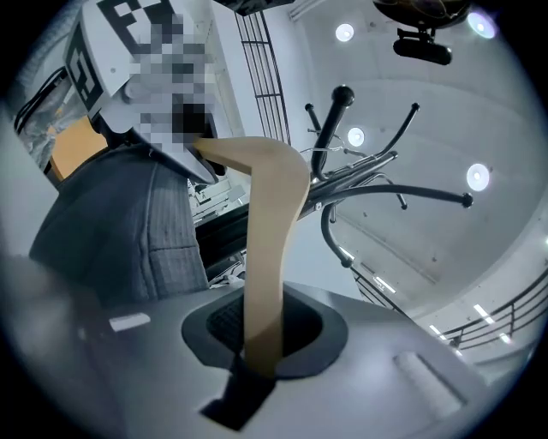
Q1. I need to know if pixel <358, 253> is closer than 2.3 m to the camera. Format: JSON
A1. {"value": false}

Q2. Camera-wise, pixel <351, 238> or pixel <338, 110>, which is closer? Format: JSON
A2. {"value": "pixel <338, 110>"}

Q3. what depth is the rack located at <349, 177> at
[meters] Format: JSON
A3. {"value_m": 0.19}

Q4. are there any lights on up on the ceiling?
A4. yes, several

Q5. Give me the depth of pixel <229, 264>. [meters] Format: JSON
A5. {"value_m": 2.22}

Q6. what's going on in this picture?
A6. it's a fisheye view of a white room with a curved tan piece up front, a black branching stand behind it, dark fabric on the left and lights on the ceiling.

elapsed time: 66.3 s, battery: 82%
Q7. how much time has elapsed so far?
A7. 66.3 s have elapsed.

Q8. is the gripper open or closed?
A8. can't tell from this view

